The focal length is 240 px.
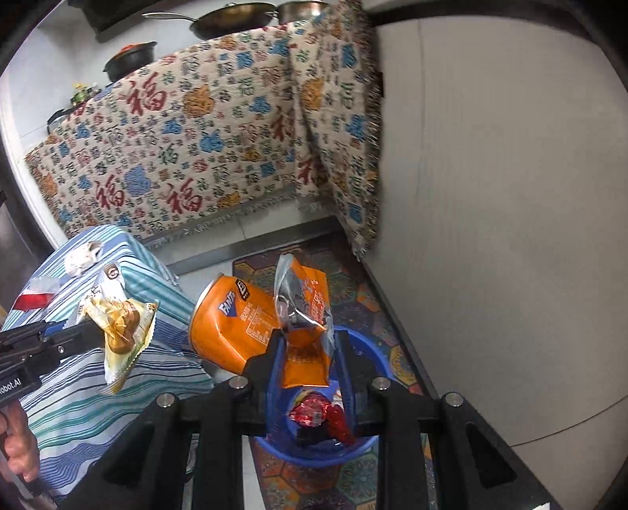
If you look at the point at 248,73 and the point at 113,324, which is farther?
the point at 248,73

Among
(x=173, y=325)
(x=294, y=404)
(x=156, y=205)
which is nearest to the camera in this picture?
(x=173, y=325)

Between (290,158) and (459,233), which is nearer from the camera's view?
(459,233)

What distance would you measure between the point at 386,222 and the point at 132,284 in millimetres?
517

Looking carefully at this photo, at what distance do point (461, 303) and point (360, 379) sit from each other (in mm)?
343

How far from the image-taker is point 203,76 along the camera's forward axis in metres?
0.467

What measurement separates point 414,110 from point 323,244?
71.7 cm

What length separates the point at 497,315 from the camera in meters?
0.261

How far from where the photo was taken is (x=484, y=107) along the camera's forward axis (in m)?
0.191

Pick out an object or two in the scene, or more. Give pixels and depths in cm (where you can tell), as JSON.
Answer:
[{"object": "red packet", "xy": [34, 301]}, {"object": "orange packet", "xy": [309, 314], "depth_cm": 10.6}, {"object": "dented orange can", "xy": [230, 326], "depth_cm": 10.6}, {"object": "blue basket", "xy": [377, 360]}]

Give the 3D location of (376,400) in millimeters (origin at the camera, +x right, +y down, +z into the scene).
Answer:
(21, 48, 69)

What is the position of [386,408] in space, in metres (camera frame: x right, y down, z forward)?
(0.023, 0.048, 0.064)

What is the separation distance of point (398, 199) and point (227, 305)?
0.421 metres

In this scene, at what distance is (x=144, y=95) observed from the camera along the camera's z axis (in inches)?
16.79

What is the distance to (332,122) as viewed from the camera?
481 millimetres

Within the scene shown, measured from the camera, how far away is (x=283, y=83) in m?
0.562

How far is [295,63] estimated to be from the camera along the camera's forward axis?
48.8 cm

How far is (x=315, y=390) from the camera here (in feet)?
1.596
